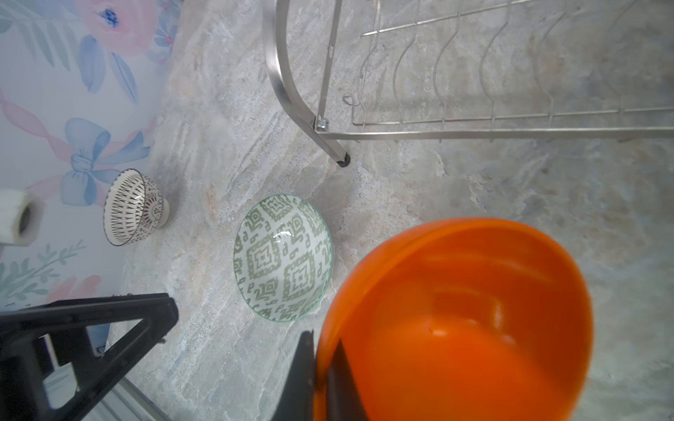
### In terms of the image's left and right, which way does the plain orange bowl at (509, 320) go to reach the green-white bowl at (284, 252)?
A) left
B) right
A) left

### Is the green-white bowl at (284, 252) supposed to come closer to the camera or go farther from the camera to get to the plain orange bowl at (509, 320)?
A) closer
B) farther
A) closer

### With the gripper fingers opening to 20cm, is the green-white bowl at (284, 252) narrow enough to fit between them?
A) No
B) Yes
B) Yes

